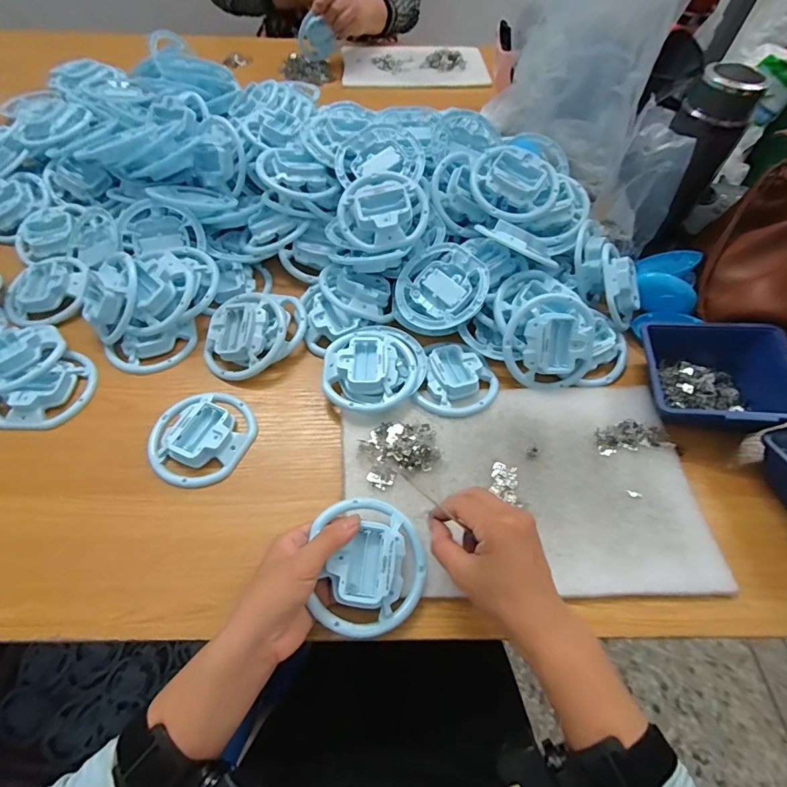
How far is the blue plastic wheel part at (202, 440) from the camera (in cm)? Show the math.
Endpoints: (147, 441), (254, 440)
Physical size: about 10.9 cm
Size in pixels = sqrt((254 - 147)^2 + (441 - 440)^2) = 107 px
Focal length: about 440 px
Distance from the camera = focal length * physical size / size in pixels = 440 * 10.9 / 107 = 44.8 cm
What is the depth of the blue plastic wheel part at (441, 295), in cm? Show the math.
Endpoints: (394, 289), (488, 289)
Physical size: about 10.9 cm
Size in pixels = 488 - 394 = 94 px
Distance from the camera = focal length * physical size / size in pixels = 440 * 10.9 / 94 = 51.0 cm
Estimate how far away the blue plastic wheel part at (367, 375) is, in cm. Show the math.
Endpoints: (322, 369), (426, 369)
Physical size: about 11.2 cm
Size in pixels = 426 - 322 = 104 px
Distance from the camera = focal length * physical size / size in pixels = 440 * 11.2 / 104 = 47.4 cm
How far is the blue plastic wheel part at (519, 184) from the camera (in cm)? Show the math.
Endpoints: (470, 184), (558, 184)
Physical size: about 10.6 cm
Size in pixels = 558 - 470 = 88 px
Distance from the camera = focal length * physical size / size in pixels = 440 * 10.6 / 88 = 53.0 cm
